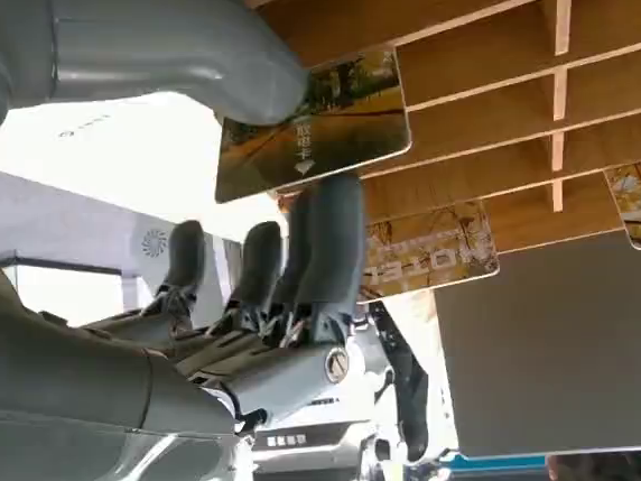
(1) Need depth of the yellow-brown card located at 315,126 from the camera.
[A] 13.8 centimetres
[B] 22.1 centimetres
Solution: A
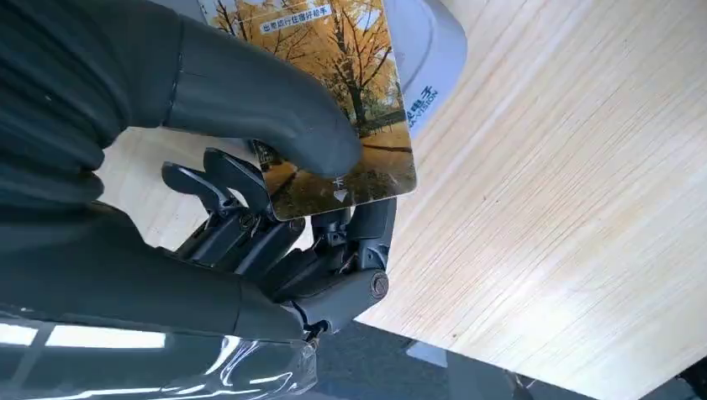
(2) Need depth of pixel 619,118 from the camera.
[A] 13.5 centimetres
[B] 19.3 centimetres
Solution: B
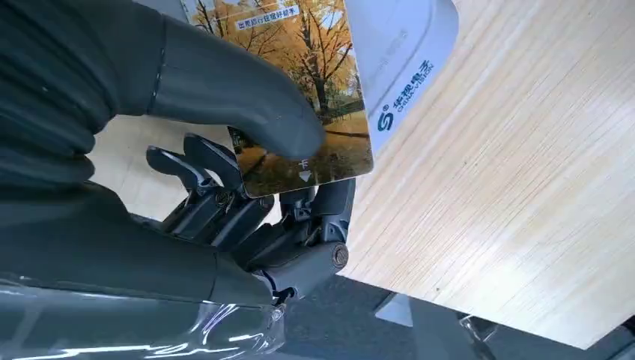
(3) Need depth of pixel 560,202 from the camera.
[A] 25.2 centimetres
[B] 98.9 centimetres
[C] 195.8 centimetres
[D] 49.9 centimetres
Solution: A
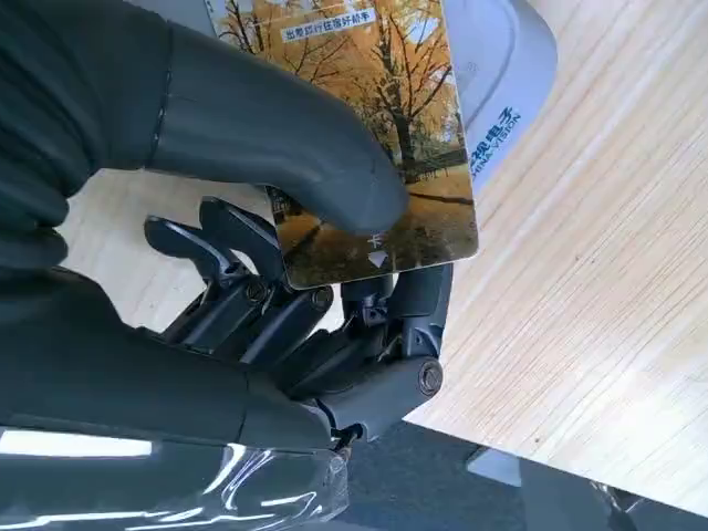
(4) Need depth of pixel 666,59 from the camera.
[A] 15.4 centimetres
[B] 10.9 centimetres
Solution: A
